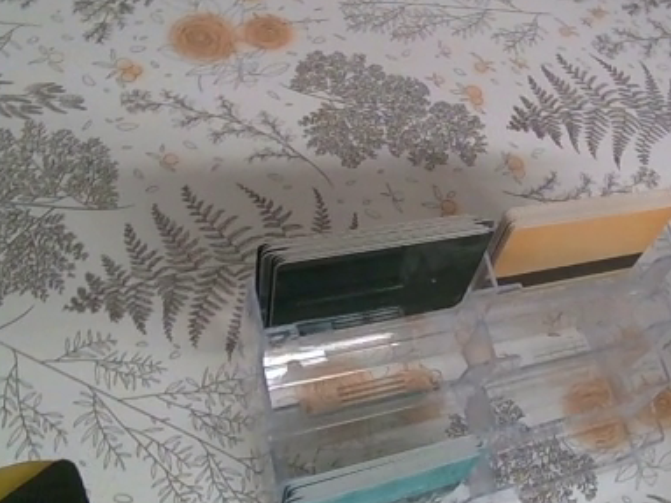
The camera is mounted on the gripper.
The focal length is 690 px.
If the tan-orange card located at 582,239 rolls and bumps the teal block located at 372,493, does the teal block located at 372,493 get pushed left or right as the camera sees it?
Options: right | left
left
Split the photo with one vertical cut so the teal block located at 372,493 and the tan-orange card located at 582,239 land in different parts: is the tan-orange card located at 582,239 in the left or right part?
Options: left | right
right
